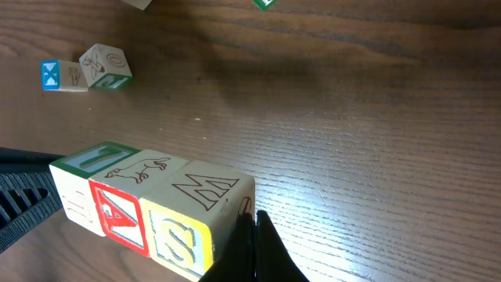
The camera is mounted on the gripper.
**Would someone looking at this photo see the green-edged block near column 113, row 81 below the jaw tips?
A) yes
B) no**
B

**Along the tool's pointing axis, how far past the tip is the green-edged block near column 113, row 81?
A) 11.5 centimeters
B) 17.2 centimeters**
B

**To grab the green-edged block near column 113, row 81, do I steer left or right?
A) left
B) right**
A

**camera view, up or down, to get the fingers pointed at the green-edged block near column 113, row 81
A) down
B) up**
B

